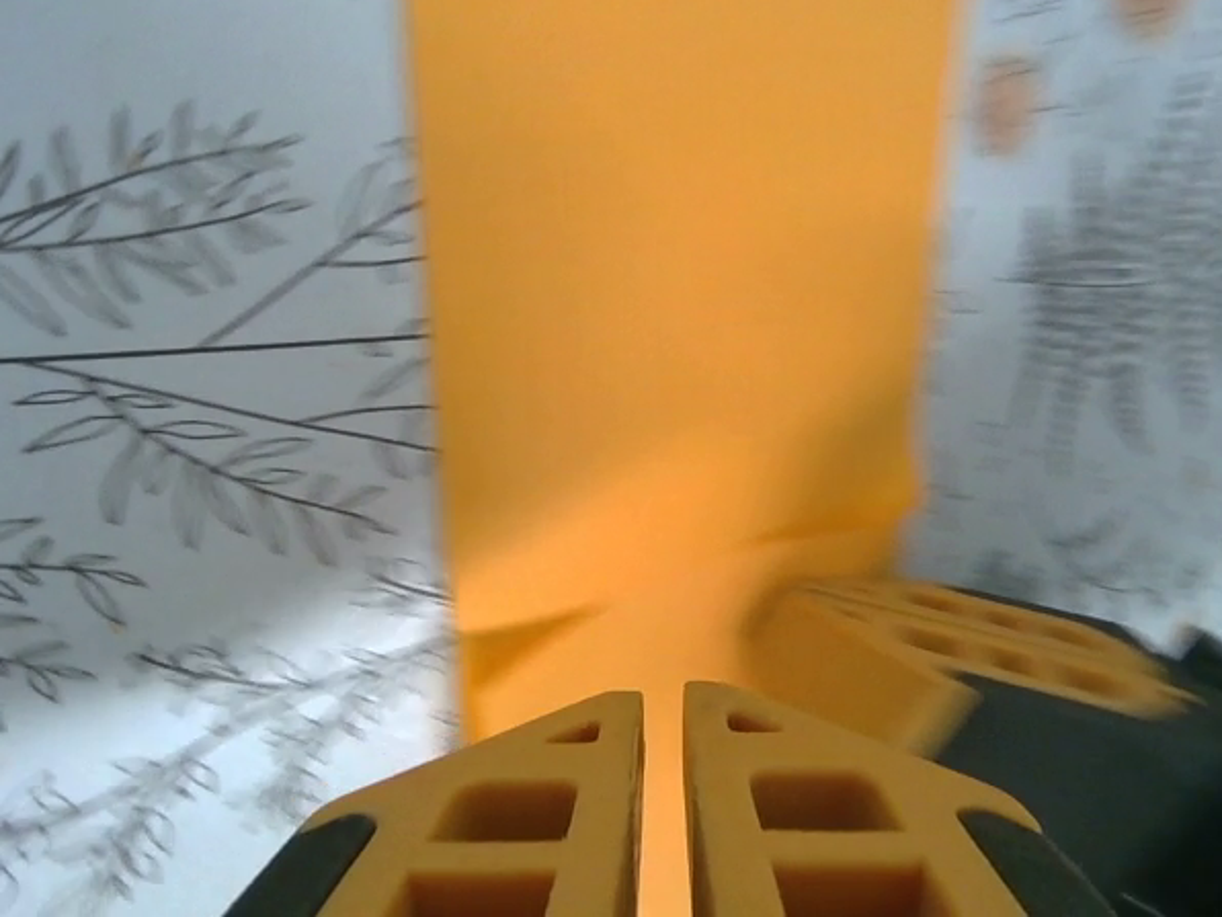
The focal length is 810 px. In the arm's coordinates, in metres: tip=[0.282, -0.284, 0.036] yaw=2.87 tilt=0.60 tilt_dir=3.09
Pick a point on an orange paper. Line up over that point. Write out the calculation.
Orange paper: pixel (681, 126)
Where the gripper would land: (532, 599)
Gap right in the image ~ 0.029 m
Gap up in the image ~ 0.067 m
Image right, in the arm's axes = (cos(yaw), sin(yaw)) = (cos(2.87), sin(2.87)) = (-0.963, 0.268)
Image up, in the arm's axes = (-sin(yaw), cos(yaw)) = (-0.268, -0.963)
Move = gap right * image right + gap up * image up = 0.029 * (-0.963, 0.268) + 0.067 * (-0.268, -0.963) = (-0.046, -0.057) m
Goal = tip + move = (0.282, -0.284) + (-0.046, -0.057) = (0.236, -0.341) m
Distance to move = sqrt((-0.046)**2 + (-0.057)**2) = 0.073 m
Lined up already (within 0.02 m)? 0.073 >= 0.02, so no
